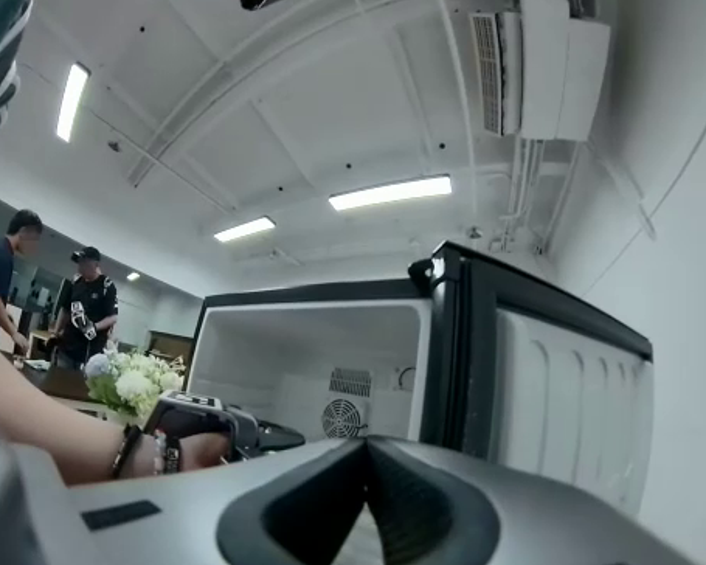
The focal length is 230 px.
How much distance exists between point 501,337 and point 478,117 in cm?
248.1

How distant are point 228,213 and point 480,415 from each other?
14.007 feet

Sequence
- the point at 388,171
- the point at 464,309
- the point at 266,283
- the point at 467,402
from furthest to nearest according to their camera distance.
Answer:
the point at 266,283 → the point at 388,171 → the point at 464,309 → the point at 467,402

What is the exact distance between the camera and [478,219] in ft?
8.79

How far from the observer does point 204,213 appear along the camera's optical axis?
372.6cm

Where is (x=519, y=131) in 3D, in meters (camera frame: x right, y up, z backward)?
(1.188, 1.170, -1.388)

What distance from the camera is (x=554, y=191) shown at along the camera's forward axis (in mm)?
2007

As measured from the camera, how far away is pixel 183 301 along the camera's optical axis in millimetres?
4745

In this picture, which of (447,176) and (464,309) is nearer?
(464,309)

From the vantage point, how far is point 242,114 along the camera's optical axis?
2.23 m

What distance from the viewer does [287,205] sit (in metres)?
3.19

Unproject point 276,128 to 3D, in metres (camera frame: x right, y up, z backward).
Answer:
(-0.816, 1.661, -2.304)

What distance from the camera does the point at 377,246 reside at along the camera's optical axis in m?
3.52

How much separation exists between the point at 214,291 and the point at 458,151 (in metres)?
4.59

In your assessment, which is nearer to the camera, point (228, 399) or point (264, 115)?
point (228, 399)

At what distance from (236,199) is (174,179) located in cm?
101.1

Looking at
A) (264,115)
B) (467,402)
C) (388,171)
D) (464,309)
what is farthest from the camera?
(388,171)

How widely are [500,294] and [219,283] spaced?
16.698 feet

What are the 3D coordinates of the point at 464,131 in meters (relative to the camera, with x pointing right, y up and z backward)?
(1.045, 1.505, -1.991)

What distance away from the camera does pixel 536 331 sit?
15.0 cm

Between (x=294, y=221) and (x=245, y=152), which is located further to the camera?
(x=294, y=221)

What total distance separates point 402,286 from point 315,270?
396.1cm

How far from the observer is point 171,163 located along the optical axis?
2737mm
